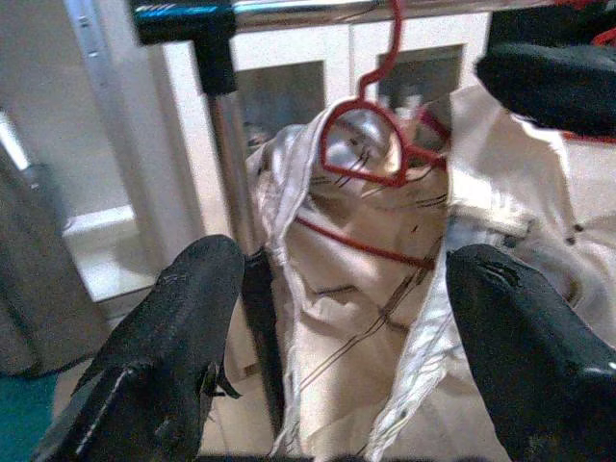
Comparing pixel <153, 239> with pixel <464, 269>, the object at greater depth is pixel <153, 239>.
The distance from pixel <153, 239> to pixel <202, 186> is 24 cm.
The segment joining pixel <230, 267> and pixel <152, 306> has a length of 3 cm.
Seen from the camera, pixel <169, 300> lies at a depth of 7 cm.
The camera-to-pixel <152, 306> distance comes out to 7 cm.
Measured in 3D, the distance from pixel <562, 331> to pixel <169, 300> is 7 cm.
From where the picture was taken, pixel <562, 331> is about 6 cm away.
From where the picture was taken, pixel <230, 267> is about 10 cm away.
